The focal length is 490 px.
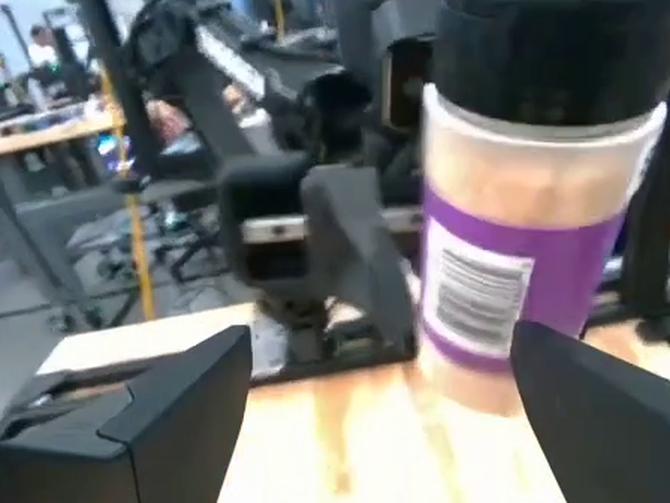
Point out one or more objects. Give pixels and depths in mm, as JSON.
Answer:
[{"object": "jar", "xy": [534, 211], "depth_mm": 95}]

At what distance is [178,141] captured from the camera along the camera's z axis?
90.0 centimetres

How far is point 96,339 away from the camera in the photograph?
2.376ft

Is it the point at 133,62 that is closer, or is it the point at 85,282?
the point at 133,62

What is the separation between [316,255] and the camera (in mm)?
208

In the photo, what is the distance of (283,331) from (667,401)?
1.831 ft

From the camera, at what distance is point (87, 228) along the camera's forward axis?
2.460m

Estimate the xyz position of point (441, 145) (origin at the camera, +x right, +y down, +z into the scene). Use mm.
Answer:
(22, -22, 99)

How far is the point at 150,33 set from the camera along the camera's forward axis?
0.444 m

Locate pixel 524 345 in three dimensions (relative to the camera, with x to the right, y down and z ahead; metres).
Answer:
(0.040, 0.020, 0.101)

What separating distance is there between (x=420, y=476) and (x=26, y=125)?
221.2cm

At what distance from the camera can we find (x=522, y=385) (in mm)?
101

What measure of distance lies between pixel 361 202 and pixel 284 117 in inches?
6.66

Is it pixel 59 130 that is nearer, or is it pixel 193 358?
pixel 193 358

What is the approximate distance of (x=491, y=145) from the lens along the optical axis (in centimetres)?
9.0

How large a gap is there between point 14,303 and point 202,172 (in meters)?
2.810

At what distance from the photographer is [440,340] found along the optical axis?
0.428 feet

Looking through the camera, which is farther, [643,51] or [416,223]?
[416,223]
